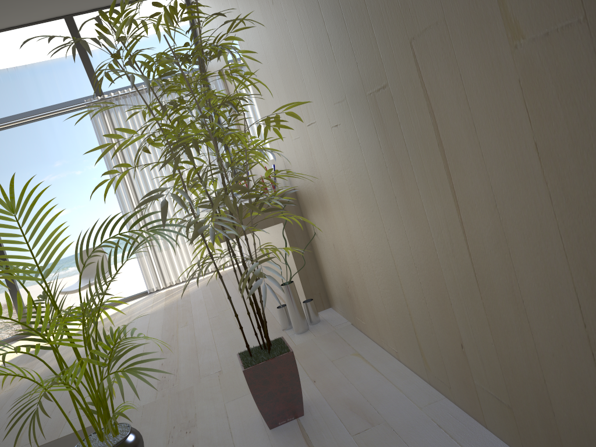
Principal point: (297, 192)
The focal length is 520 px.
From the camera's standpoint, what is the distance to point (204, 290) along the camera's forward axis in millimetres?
4821

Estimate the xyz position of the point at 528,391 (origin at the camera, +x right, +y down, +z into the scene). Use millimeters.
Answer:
(580, 501, 1294)

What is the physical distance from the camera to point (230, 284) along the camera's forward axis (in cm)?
471

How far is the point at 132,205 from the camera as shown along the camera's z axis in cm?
528

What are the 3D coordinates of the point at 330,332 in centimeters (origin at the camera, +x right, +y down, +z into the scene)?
(17, 75, 278)

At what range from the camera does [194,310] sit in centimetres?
416

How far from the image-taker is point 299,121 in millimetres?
2566

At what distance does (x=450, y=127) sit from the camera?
4.14ft

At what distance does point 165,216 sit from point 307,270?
1688mm

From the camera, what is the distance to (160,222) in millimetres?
5337

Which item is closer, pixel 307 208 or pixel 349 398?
pixel 349 398

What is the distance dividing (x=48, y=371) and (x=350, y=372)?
2535mm

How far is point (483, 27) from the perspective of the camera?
3.39ft

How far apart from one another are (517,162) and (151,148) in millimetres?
4759

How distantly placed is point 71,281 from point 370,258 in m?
14.4

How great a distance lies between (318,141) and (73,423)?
6.18ft

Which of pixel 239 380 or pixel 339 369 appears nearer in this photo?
pixel 339 369

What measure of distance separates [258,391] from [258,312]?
0.29 meters

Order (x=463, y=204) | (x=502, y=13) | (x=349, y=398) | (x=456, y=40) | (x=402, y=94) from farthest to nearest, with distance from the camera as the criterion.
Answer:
1. (x=349, y=398)
2. (x=402, y=94)
3. (x=463, y=204)
4. (x=456, y=40)
5. (x=502, y=13)

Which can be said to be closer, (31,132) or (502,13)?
(502,13)

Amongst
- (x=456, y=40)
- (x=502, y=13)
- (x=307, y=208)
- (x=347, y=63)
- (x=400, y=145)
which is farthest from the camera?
(x=307, y=208)

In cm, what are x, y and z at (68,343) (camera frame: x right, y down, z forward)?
(-77, 50, 172)

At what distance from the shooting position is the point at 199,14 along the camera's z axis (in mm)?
4647
